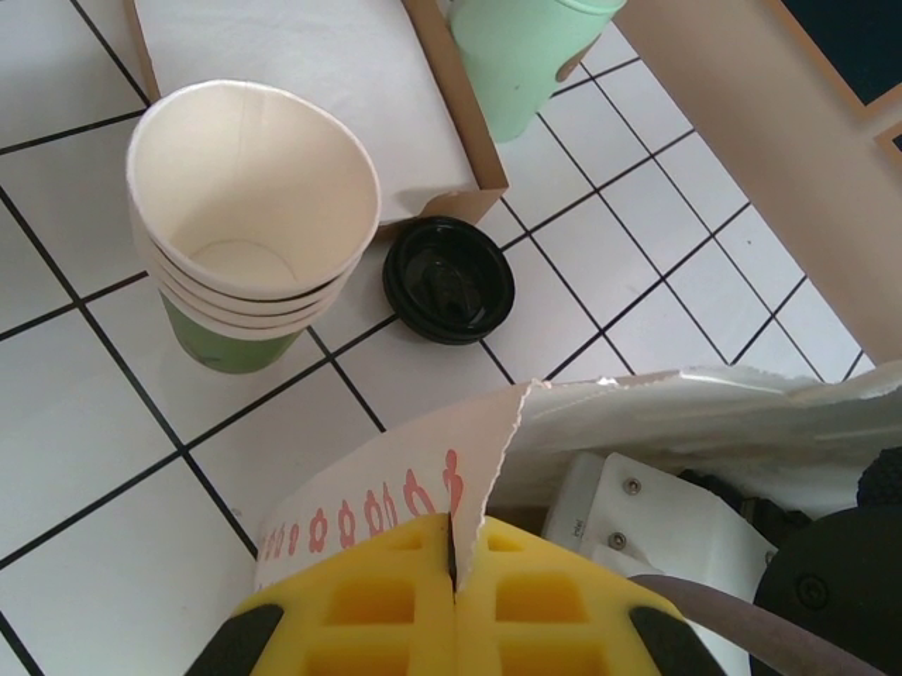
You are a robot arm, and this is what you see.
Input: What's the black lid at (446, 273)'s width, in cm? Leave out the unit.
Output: 8.7
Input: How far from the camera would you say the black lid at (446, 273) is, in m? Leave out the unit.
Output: 0.388
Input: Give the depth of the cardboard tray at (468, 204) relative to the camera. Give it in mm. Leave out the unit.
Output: 388
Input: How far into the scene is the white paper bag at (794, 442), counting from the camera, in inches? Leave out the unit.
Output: 5.9
